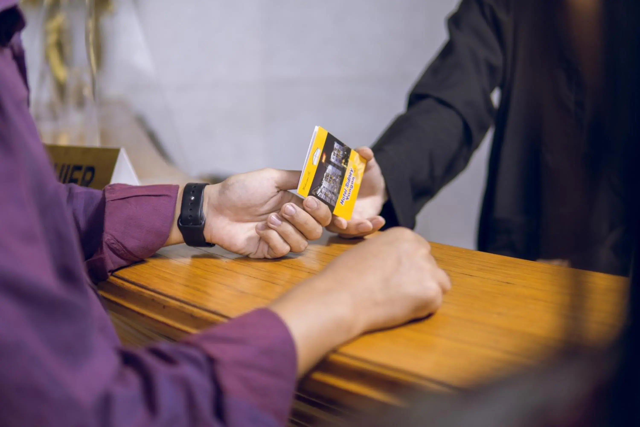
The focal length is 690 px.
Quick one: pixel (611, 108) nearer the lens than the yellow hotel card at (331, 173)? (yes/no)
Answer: Yes
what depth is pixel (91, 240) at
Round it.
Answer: 0.75 m
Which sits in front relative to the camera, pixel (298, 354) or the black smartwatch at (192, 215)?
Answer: Pixel (298, 354)
